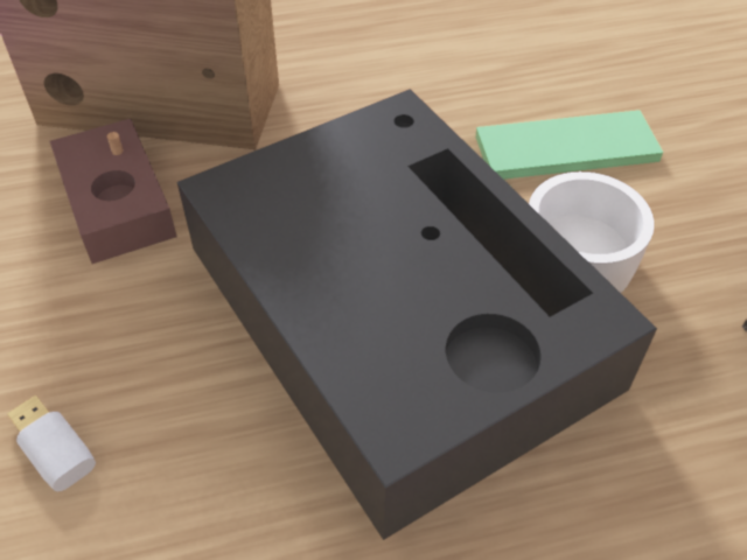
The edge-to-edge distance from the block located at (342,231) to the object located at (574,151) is 2.5 centimeters.
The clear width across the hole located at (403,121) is 0.9 centimeters.
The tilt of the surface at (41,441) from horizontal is 1°.
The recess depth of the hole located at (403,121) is 0.4 centimeters.
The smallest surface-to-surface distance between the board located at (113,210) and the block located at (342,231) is 1.1 centimeters.
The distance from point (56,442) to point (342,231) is 13.0 centimeters.
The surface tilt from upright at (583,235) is 90°.
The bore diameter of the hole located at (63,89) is 1.9 centimeters.
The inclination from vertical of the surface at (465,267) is 90°.
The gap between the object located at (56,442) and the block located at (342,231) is 7.4 centimeters.
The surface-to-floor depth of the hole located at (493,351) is 0.8 centimeters.
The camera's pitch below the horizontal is 51°.
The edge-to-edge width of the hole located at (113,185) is 1.9 centimeters.
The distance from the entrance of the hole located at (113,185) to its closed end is 0.9 centimeters.
